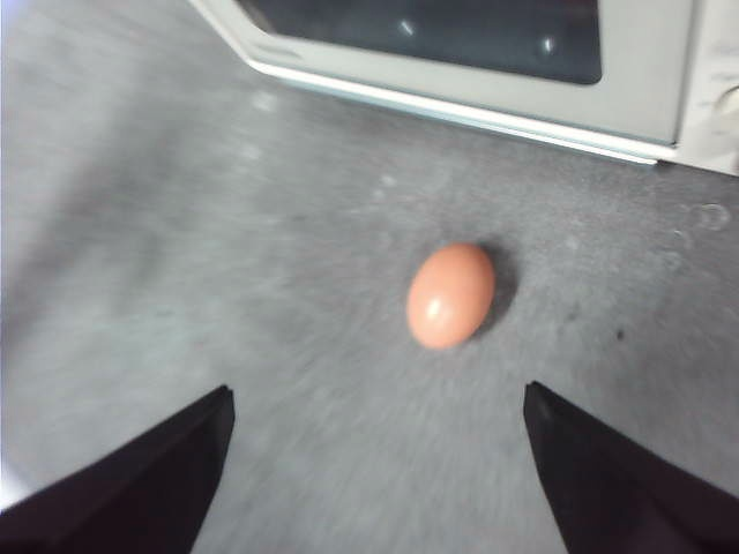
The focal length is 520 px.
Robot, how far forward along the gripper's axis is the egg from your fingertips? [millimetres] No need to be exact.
142
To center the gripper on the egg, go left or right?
right
